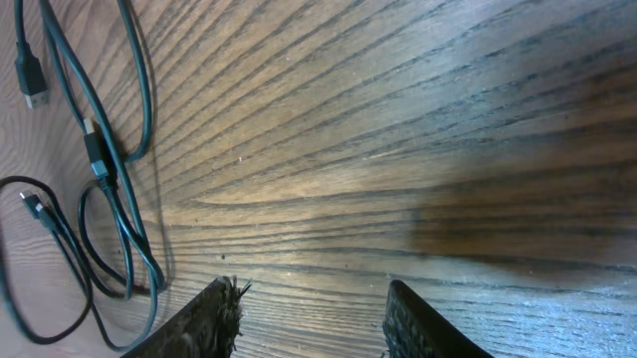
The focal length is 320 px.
Report the depth value at point (x=230, y=260). Tell me briefly.
Somewhere near 0.169 m.
For the log: distance between point (x=335, y=303) and point (x=230, y=260)? Tell me briefly.
Straight line: 0.064 m.
What's the camera depth reading for point (x=335, y=303)? Tell me briefly.
Close to 0.136 m.
Where along the depth axis is point (x=188, y=207), counting from the camera? Tell me briefly.
Looks like 0.178 m.
Which is nearest the camera out of point (x=284, y=111) and point (x=582, y=320)? Tell me briefly.
I'd say point (x=582, y=320).
Estimate the distance between the camera and point (x=345, y=199). Tell me briefly.
The depth is 0.118 m.
How far would I have to move to get from point (x=188, y=207) to point (x=582, y=320) in a straight line? Tell me briefly.
They're about 0.171 m apart.
Please report the distance between the lens and point (x=277, y=102). Tell me briefly.
Roughly 0.123 m.
